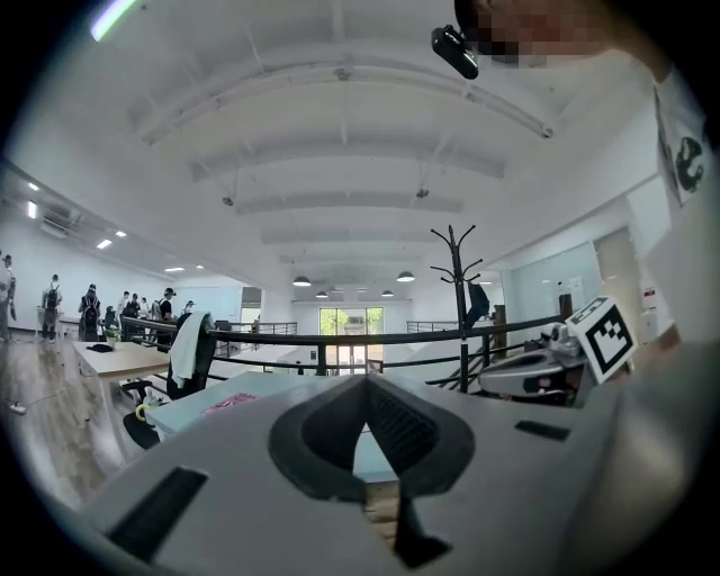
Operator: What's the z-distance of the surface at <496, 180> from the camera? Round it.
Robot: About 8ft.
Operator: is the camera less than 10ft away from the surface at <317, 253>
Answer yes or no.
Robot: No.
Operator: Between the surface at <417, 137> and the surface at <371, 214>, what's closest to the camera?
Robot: The surface at <417, 137>.
